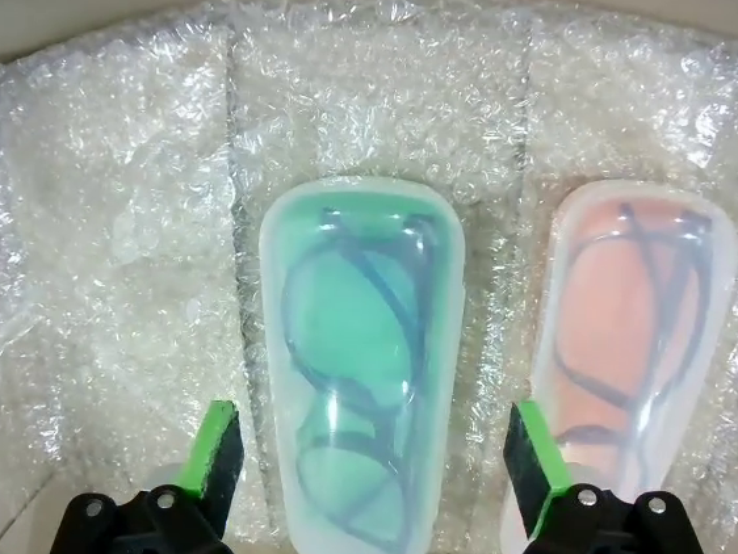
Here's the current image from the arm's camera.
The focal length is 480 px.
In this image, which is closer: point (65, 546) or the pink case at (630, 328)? point (65, 546)
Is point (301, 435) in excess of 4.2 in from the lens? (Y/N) Y
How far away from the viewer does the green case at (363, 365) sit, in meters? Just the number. 0.148
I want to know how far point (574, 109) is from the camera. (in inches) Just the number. 5.3
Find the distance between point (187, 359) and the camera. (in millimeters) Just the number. 182
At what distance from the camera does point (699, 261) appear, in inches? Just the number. 5.1
